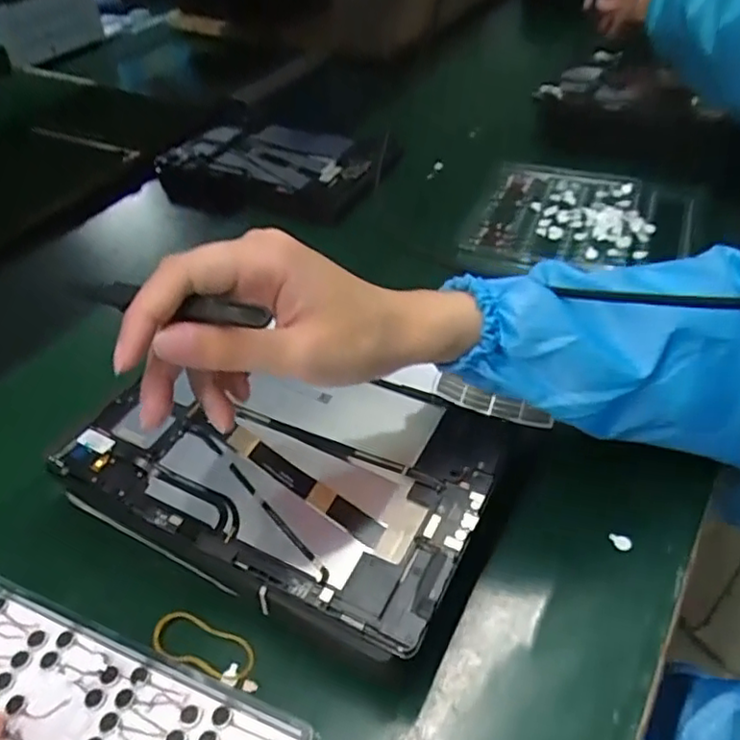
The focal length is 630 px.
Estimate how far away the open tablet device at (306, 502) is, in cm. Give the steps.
Opposite edges: (49, 455), (433, 617)
Physical span: about 24.2 cm
Apparent span = sqrt((433 - 49)^2 + (617 - 455)^2) = 417 px
Depth = focal length * physical span / apparent span = 630 * 24.2 / 417 = 36.6 cm
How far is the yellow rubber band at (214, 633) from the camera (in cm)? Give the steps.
Opposite edges: (155, 625), (253, 669)
Physical span: about 5.8 cm
Apparent span = sqrt((253 - 155)^2 + (669 - 625)^2) = 107 px
Depth = focal length * physical span / apparent span = 630 * 5.8 / 107 = 34.1 cm
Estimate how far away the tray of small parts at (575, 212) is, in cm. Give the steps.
Opposite edges: (466, 220), (693, 218)
Physical span: about 22.2 cm
Apparent span = sqrt((693 - 466)^2 + (220 - 218)^2) = 227 px
Depth = focal length * physical span / apparent span = 630 * 22.2 / 227 = 61.6 cm
